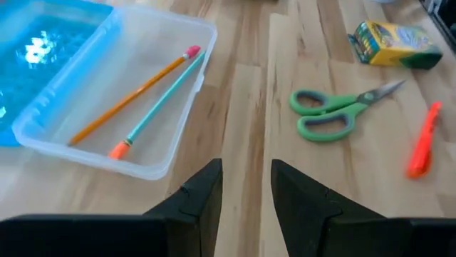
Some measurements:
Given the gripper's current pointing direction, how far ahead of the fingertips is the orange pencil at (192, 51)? The orange pencil at (192, 51) is 22.5 centimetres ahead.
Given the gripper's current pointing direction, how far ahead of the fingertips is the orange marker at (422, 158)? The orange marker at (422, 158) is 13.1 centimetres ahead.
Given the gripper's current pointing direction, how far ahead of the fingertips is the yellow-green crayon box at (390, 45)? The yellow-green crayon box at (390, 45) is 25.8 centimetres ahead.
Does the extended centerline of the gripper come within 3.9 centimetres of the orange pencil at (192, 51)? nope
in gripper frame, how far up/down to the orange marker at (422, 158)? The TCP, moving up or down in the gripper's own frame to center on the orange marker at (422, 158), needs to go 5.9 centimetres down.
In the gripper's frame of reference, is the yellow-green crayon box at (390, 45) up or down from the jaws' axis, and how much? The up/down move of the end effector in its own frame that lines it up with the yellow-green crayon box at (390, 45) is 5.8 centimetres up.
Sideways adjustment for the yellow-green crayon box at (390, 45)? From here, 22.2 centimetres right.
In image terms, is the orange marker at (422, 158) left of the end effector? nope
